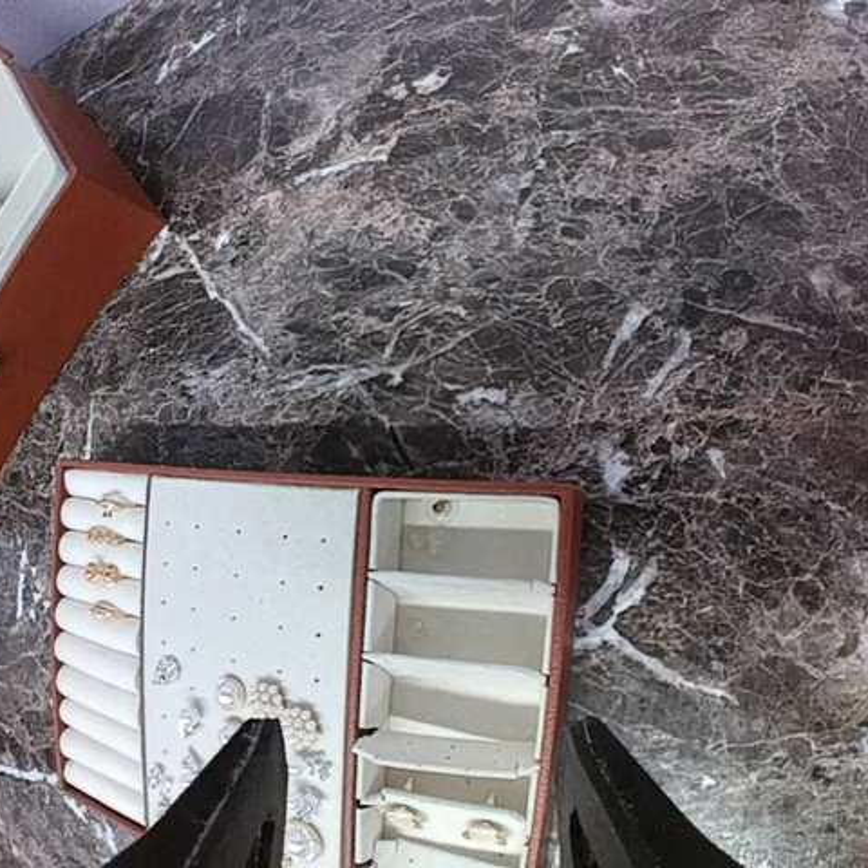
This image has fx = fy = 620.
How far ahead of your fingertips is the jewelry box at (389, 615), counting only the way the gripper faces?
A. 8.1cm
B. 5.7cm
A
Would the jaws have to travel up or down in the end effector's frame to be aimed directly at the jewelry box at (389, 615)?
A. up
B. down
B
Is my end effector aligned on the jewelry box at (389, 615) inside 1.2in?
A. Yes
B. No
B
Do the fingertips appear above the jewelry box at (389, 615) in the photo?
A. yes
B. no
B
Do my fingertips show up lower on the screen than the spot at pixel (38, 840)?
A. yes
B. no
B
